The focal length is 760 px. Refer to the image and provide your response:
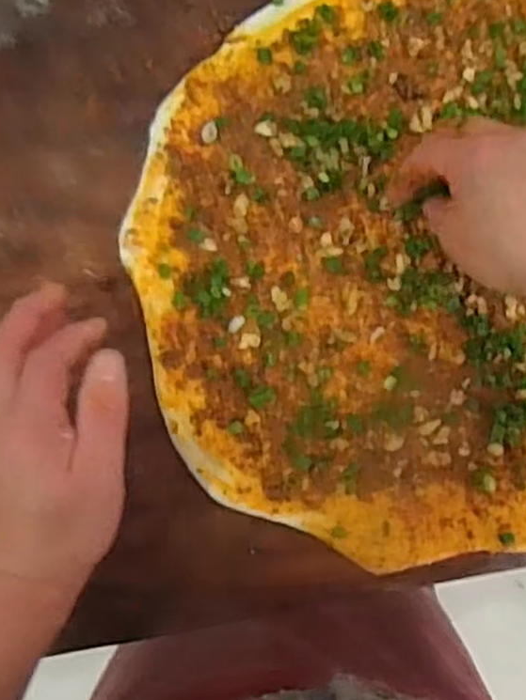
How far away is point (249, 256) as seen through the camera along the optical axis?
1.496ft

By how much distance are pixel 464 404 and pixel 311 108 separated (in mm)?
201

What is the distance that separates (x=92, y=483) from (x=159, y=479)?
0.10 m

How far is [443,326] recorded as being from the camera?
46.0 cm

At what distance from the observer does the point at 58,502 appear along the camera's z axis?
34.6 cm

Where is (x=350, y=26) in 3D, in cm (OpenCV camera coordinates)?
(5.5, -19.5, 46.8)

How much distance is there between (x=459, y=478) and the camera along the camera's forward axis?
0.46 metres

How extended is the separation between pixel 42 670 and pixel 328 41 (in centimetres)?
95.8

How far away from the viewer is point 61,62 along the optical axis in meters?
0.46

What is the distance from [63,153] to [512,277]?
0.27 meters

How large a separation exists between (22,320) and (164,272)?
3.73 inches

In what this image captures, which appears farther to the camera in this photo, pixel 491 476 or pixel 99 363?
pixel 491 476

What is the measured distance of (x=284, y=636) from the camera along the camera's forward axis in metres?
0.60

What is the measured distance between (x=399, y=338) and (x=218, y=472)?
136 millimetres

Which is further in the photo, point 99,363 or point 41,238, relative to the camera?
point 41,238

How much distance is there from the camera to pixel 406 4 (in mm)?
471

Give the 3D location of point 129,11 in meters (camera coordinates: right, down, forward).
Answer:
(-0.077, -0.198, 0.469)

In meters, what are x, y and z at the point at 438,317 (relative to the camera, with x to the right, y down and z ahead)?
(0.110, -0.019, 0.460)

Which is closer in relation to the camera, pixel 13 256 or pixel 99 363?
pixel 99 363

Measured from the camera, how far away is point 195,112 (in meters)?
0.46

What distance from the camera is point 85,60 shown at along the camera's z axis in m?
0.46
